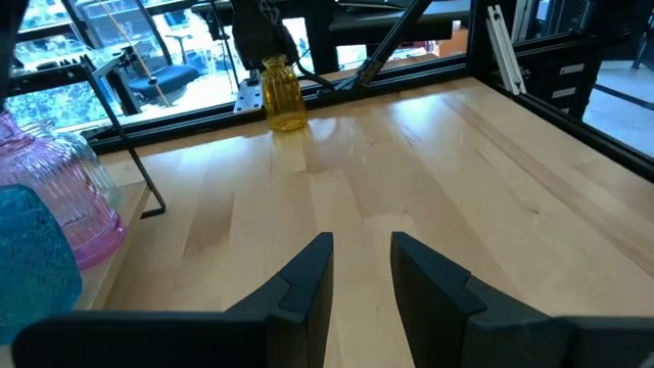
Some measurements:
Prompt: After turning the picture upside down, would the yellow vase located at 280,86 end up nearer the top edge than the pink vase located at 39,165?
Response: No

Prompt: If you average the pixel positions of the yellow vase located at 280,86 and the pink vase located at 39,165, is the result to the left or right of the yellow vase located at 280,86?
Response: Left

Prompt: If a robot asked for the leftmost of the pink vase located at 39,165 and the yellow vase located at 280,86 picked the pink vase located at 39,165, did it make a mistake?
Response: No

Prompt: Pulled directly away from the camera, would the yellow vase located at 280,86 lead the way ahead of the pink vase located at 39,165?
Response: Yes

Prompt: Turn the image upside down: which of the pink vase located at 39,165 or the blue vase located at 39,272 would now appear higher?
Response: The blue vase

